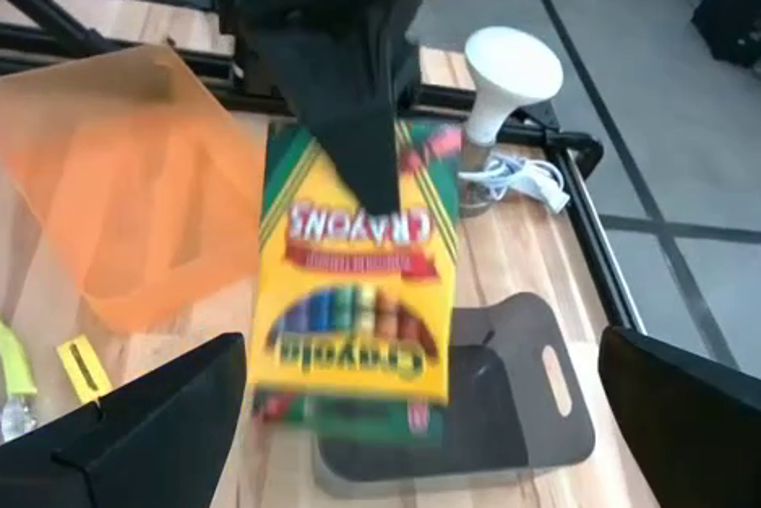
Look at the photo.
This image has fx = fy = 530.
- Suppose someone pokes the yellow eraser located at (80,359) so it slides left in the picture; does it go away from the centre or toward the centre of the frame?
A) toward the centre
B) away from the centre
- B
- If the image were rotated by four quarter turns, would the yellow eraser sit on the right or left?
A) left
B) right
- A
